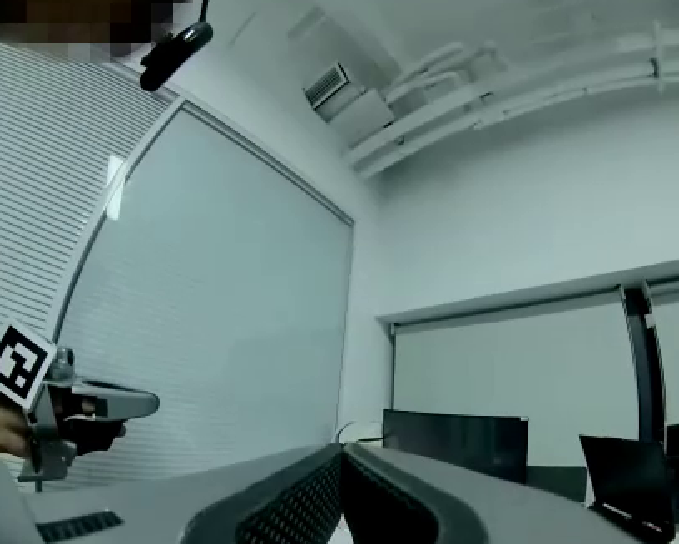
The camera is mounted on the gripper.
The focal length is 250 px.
estimated depth of point column 458, row 253:
1.4 m
farther target (point column 237, row 340, point column 456, row 170):
point column 456, row 170
point-to-point distance point column 383, row 138–point column 523, row 188:
0.9 m
